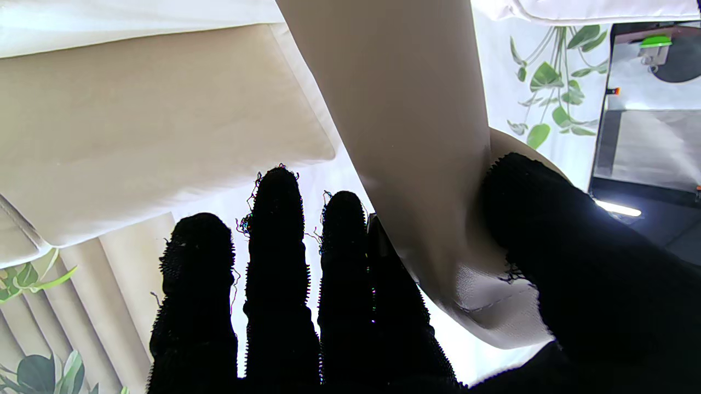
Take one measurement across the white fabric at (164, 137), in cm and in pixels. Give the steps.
Real size: about 21.5 cm
Endpoints: (149, 37), (175, 205)
Size in the image = sqrt((175 - 149)^2 + (205 - 37)^2) = 170 px
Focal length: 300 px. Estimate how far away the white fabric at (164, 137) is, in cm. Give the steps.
Distance = focal length * real size / size in the image = 300 * 21.5 / 170 = 37.9 cm
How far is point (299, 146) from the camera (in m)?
0.47
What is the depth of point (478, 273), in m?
0.09
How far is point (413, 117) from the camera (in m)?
0.09
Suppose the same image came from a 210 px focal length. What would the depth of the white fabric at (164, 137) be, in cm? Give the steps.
Distance = focal length * real size / size in the image = 210 * 21.5 / 170 = 26.6 cm
